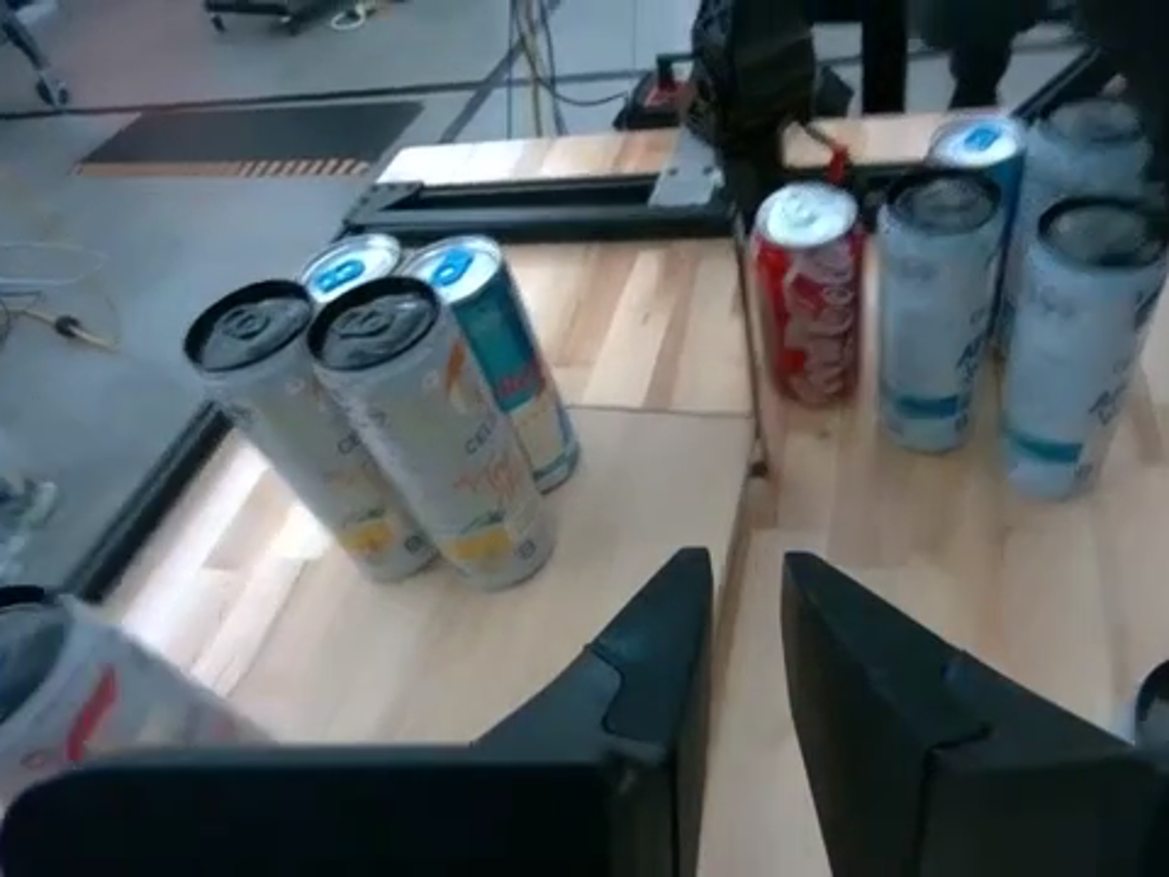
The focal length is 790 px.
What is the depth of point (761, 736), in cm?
37.2
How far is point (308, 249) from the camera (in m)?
2.40
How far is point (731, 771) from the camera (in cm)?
36.3
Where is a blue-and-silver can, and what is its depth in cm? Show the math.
Position in the image: (1097, 259)
Opposite edges: (1013, 324), (1133, 364)
Apparent size = sqrt((1133 - 1013)^2 + (364 - 324)^2) = 126 px
Real size ≈ 5.4 cm
Distance from the camera = focal length * real size / apparent size = 790 * 5.4 / 126 = 33.9 cm
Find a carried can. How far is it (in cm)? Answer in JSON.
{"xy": [247, 354], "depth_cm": 30.7}
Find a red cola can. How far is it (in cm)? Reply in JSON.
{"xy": [804, 220], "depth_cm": 42.3}
